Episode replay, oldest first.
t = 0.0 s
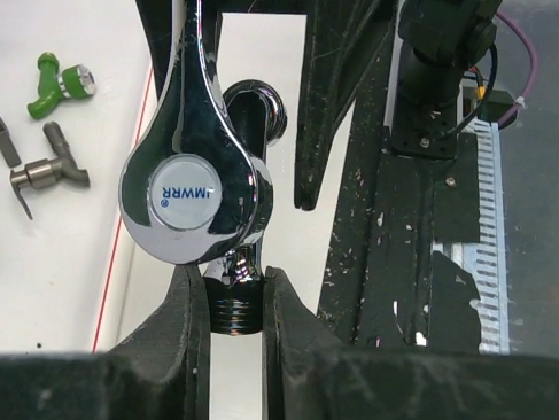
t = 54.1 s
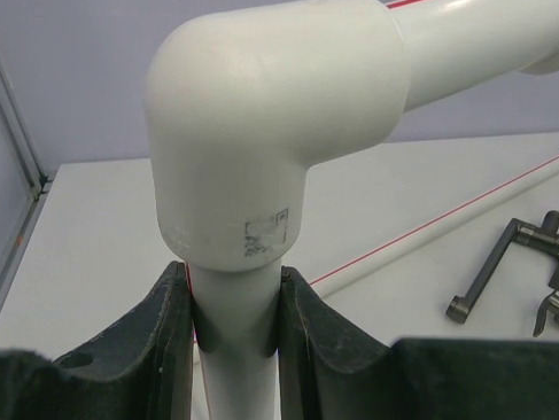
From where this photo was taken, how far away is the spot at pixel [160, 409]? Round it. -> 3 inches.
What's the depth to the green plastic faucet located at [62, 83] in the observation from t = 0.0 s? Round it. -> 21 inches.
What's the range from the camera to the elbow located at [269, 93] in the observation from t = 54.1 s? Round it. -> 3 inches.
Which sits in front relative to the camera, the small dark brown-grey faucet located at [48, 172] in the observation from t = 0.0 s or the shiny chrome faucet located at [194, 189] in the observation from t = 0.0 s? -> The shiny chrome faucet.
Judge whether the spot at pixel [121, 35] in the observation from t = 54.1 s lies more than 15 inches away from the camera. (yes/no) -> Yes.
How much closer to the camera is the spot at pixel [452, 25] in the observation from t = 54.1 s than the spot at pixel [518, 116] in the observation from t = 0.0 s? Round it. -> 18 inches.
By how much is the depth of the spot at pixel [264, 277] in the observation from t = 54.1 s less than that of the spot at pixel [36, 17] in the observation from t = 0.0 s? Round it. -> 22 inches.
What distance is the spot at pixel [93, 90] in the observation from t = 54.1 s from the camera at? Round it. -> 25 inches.
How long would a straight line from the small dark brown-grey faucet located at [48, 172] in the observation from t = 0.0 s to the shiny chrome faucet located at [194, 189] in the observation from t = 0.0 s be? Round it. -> 17 inches.
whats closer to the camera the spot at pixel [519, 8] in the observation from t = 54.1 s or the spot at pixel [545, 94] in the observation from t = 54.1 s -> The spot at pixel [519, 8] in the observation from t = 54.1 s.
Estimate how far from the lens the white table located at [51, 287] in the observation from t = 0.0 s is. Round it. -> 16 inches.
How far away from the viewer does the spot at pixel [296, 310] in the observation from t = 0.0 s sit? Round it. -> 4 inches.
